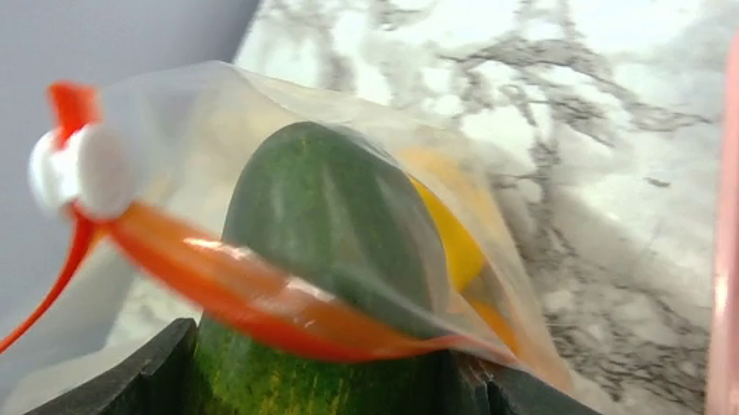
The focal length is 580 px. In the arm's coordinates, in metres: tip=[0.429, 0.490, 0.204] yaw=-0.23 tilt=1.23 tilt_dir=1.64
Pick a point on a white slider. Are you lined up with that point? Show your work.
White slider: at (91, 173)
Going straight down, the gripper lands at: (556, 359)
Gap right in the picture ≈ 0.005 m, ignoring height (the point only appears left of the landing spot because of the viewpoint)
Gap up in the picture ≈ 0.021 m
Picture right, in the arm's axes = (cos(yaw), sin(yaw)) = (cos(-0.23), sin(-0.23)) = (0.974, -0.228)
Picture up, in the arm's axes = (-sin(yaw), cos(yaw)) = (0.228, 0.974)
Move = gap right · picture right + gap up · picture up = 0.005 · (0.974, -0.228) + 0.021 · (0.228, 0.974) = (0.010, 0.019) m
Goal = tip + move = (0.429, 0.490) + (0.010, 0.019) = (0.439, 0.509) m
Distance to move = √(0.010² + 0.019²) = 0.021 m
Lined up (within 0.02 m)? 0.021 ≥ 0.02, so no
